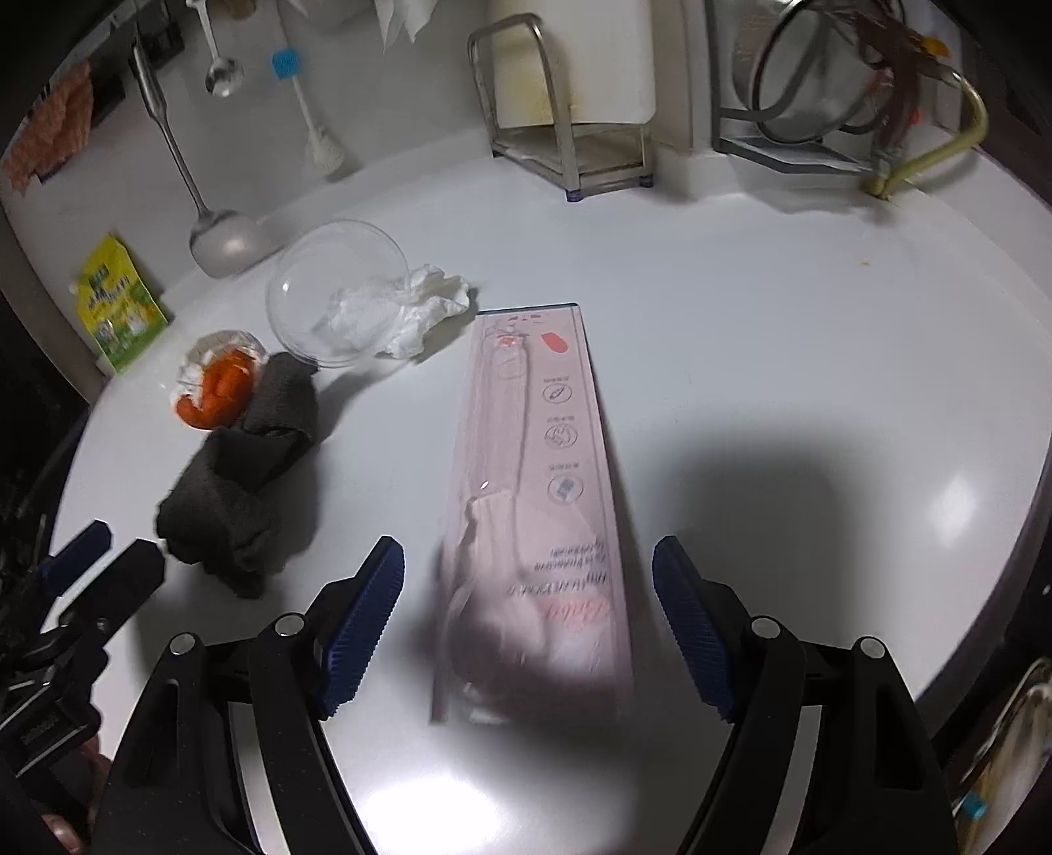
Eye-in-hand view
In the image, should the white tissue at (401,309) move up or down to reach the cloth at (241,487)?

Down

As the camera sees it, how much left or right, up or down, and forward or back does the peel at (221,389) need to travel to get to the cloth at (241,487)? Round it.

Right 3 centimeters, down 4 centimeters, back 2 centimeters

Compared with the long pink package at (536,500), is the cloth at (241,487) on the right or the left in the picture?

Left

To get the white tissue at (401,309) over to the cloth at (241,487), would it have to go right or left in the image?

Left

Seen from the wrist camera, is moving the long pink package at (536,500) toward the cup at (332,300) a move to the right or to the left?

Left

